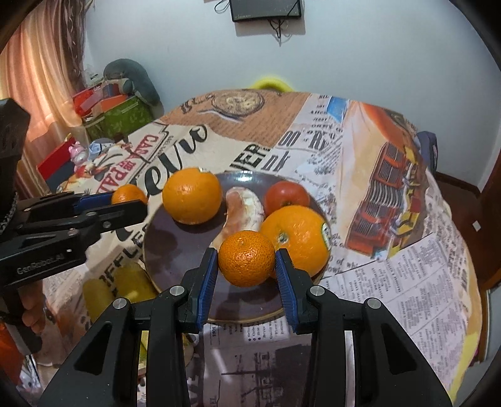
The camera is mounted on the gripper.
For a 6.3 cm opening, is the mandarin narrow enough?
Yep
Which is farther away in this picture, the plate or the mandarin?
The plate sits farther back.
